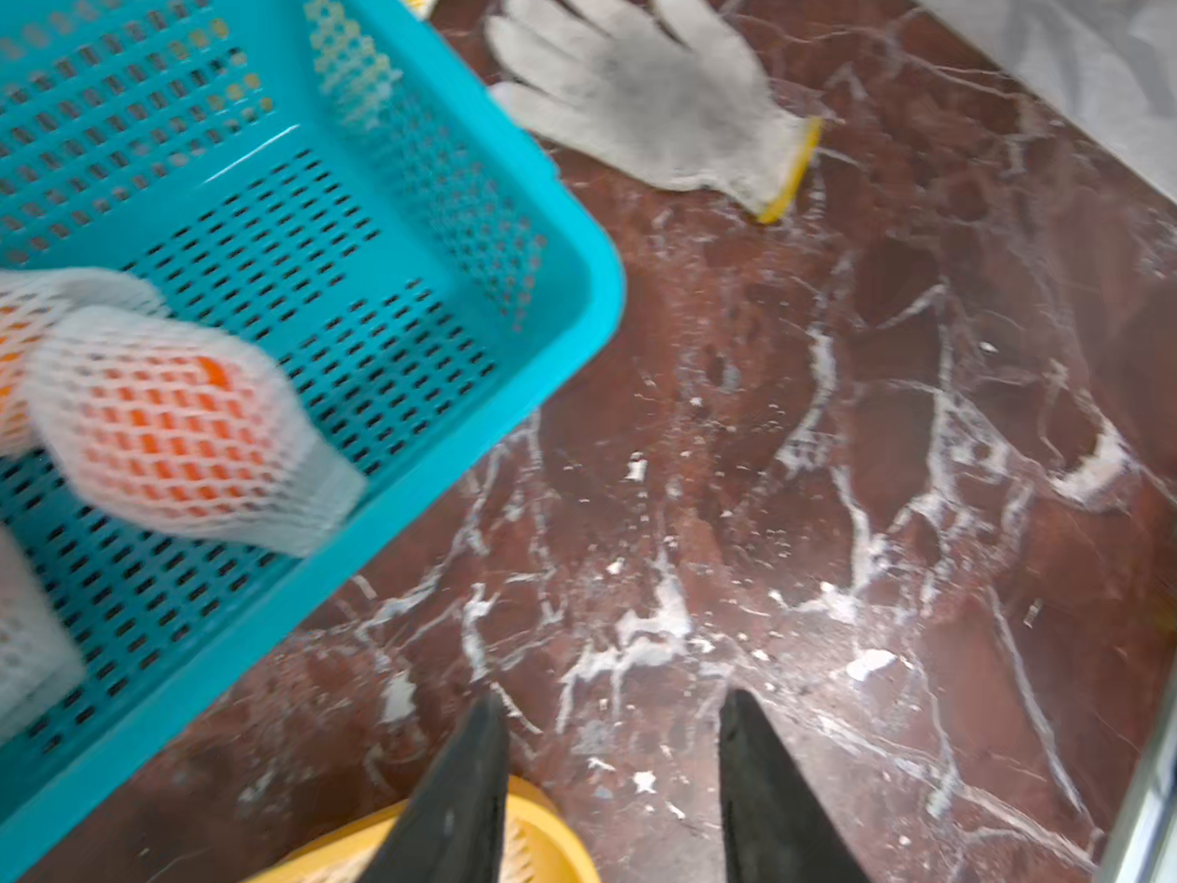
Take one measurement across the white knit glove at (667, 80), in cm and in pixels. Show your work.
Real size: about 21.9 cm
Endpoints: (503, 8), (814, 146)
Size in the image = sqrt((814 - 503)^2 + (146 - 8)^2) = 340 px
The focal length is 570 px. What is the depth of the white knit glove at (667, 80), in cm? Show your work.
Depth = focal length * real size / size in the image = 570 * 21.9 / 340 = 36.7 cm
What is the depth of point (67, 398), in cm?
21.8
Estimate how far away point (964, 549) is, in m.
0.327
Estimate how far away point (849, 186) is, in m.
0.379
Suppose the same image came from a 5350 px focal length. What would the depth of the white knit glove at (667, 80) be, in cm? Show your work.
Depth = focal length * real size / size in the image = 5350 * 21.9 / 340 = 344.6 cm
